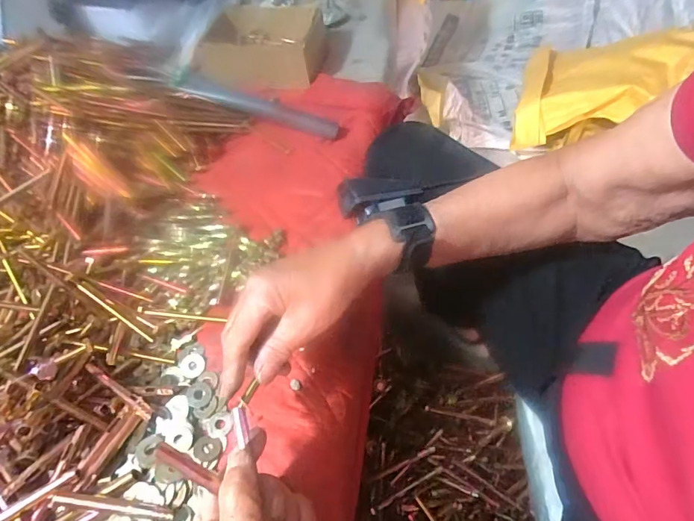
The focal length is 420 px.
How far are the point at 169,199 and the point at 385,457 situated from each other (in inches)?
17.94

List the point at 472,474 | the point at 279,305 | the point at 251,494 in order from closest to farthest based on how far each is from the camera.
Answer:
1. the point at 251,494
2. the point at 279,305
3. the point at 472,474

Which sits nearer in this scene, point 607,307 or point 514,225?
point 514,225

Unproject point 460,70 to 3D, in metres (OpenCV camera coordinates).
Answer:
(0.362, -0.609, 1.338)

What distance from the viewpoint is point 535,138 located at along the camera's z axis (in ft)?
3.526

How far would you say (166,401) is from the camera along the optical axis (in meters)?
0.369

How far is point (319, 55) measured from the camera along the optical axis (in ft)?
2.496

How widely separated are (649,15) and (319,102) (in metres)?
1.329

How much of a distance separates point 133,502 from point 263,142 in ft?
1.458

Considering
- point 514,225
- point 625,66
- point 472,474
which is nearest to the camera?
point 514,225

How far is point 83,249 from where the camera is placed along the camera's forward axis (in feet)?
1.529

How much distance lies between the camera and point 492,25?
58.28 inches

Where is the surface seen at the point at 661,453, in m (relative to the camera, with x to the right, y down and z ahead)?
(0.185, 0.113, 0.245)

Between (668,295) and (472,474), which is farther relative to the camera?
(472,474)

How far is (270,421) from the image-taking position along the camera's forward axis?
1.165ft

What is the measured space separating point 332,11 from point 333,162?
16.25 inches

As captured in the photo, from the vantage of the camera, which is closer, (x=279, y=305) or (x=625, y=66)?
(x=279, y=305)

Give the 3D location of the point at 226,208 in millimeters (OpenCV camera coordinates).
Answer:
(-152, -65, 527)

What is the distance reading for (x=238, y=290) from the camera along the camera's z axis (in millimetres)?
441

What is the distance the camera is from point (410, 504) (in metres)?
0.537

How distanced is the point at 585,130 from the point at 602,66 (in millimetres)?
153

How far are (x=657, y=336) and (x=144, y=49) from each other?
87.6 cm

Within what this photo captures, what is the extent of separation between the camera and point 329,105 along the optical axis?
2.024 ft
